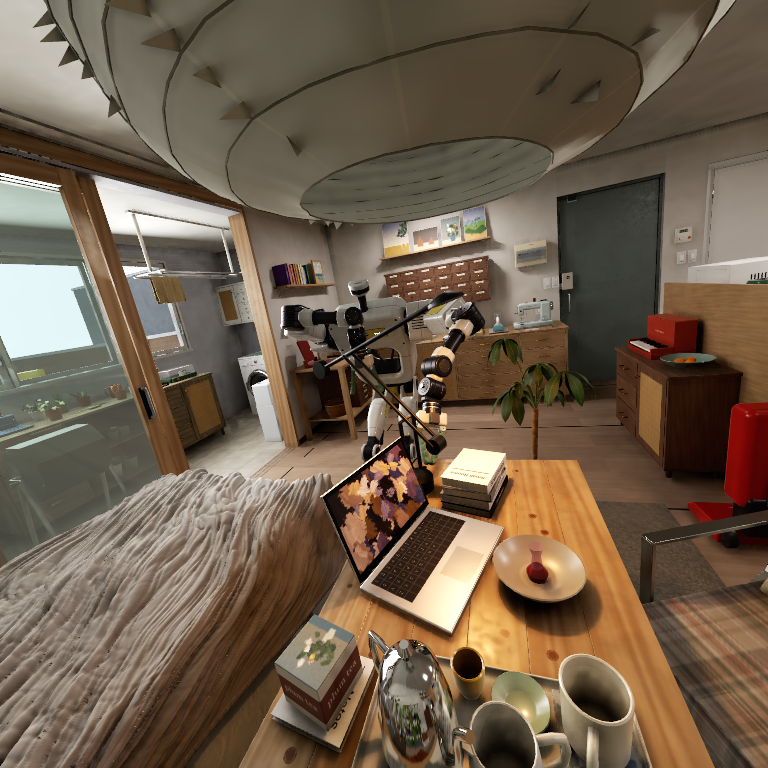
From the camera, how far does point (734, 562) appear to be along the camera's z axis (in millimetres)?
1466

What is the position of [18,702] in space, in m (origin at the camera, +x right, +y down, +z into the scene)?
(-0.858, 0.747, 0.793)

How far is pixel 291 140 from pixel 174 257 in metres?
5.064

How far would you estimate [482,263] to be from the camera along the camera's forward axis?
375.5 cm

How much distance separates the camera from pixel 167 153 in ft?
0.926

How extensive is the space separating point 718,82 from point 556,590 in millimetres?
3431

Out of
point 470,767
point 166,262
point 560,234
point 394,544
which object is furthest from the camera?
point 166,262

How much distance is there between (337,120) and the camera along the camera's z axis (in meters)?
0.208

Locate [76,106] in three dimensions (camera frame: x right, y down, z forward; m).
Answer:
(-1.347, -1.216, 1.481)

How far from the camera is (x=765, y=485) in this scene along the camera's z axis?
1.425 meters

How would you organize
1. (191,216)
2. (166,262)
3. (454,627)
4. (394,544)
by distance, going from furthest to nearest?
(166,262)
(191,216)
(394,544)
(454,627)

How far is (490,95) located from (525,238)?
410.2cm

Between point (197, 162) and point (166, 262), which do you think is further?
point (166, 262)

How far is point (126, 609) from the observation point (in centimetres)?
100.7

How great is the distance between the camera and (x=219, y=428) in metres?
4.150

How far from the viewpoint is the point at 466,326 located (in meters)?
1.257

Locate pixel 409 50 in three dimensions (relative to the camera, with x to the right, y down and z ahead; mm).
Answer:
(13, -166, 169)

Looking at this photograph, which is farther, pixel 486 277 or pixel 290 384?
pixel 486 277

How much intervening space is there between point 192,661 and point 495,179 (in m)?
1.276

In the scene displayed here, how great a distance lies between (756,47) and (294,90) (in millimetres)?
3231

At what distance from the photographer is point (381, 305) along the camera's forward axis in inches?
66.49

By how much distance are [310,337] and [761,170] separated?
4.367 metres

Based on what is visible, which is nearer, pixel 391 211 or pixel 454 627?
pixel 391 211
